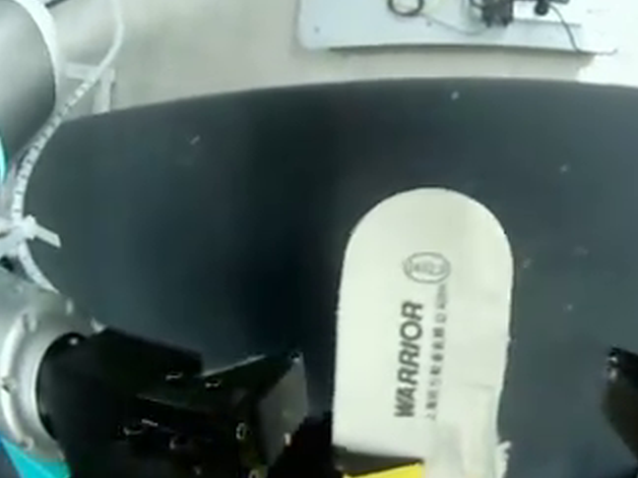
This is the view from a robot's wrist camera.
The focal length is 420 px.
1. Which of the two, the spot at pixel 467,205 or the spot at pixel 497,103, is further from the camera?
the spot at pixel 497,103
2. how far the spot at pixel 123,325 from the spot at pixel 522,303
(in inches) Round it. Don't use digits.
seventeen inches
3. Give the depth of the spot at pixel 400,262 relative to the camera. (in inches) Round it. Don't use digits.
six inches
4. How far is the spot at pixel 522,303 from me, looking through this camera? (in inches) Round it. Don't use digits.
twelve inches
